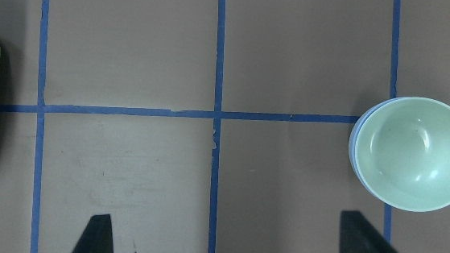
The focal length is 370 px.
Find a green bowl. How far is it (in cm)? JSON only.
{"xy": [400, 138], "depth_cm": 50.3}
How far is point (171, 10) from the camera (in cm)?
51.5
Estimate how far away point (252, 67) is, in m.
0.515
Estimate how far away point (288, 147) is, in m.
0.515
